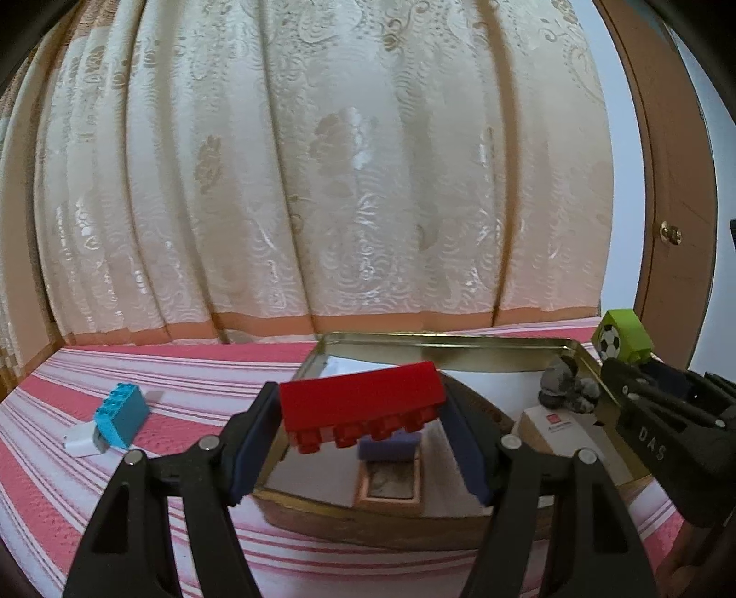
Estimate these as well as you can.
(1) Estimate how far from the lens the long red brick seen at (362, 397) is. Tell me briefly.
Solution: Looks like 100 millimeters.
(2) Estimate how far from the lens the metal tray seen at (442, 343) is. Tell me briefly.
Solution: Looks like 290 millimeters.
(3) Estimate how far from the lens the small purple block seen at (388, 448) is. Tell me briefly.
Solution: Looks like 168 millimeters.
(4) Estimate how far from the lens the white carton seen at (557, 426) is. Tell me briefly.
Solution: Looks like 166 millimeters.
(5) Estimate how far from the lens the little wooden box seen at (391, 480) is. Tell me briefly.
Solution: Looks like 158 millimeters.
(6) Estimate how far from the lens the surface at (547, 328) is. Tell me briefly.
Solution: Looks like 387 millimeters.
